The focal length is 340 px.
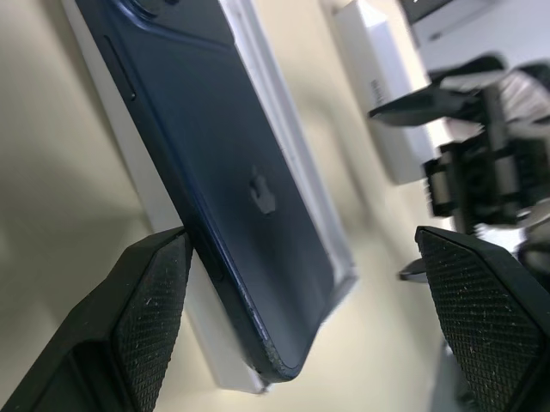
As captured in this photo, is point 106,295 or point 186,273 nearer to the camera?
point 106,295

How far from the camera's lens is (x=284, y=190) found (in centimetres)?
14.7

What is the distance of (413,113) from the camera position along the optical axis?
193 millimetres

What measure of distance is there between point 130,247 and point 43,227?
1.31 inches

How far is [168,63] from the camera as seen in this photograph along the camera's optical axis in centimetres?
10.6

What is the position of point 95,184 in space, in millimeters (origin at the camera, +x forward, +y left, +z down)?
(104, 56, -8)

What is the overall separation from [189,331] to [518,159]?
18.6cm

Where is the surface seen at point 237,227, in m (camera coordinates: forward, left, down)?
(0.106, 0.012, 0.006)

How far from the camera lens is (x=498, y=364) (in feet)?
0.217

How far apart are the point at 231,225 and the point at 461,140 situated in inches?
6.66

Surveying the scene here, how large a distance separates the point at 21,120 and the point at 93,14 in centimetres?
3.7

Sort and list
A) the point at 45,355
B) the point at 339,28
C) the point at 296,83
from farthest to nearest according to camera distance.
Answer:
the point at 339,28 > the point at 296,83 > the point at 45,355

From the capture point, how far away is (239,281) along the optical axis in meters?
0.099

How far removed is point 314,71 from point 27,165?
21.6cm

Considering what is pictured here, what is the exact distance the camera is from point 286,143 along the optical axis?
0.637 feet

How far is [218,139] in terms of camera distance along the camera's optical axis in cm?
11.5

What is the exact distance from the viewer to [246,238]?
0.354 ft

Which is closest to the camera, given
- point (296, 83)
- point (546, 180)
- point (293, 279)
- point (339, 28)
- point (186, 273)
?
point (186, 273)

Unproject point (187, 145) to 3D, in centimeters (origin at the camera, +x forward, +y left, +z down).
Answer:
(10.0, 2.6, -1.9)

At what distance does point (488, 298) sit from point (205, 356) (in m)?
0.086

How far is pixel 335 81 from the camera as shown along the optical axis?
290 mm

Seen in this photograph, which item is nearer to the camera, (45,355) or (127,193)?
(45,355)

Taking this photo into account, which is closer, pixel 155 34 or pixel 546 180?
pixel 155 34
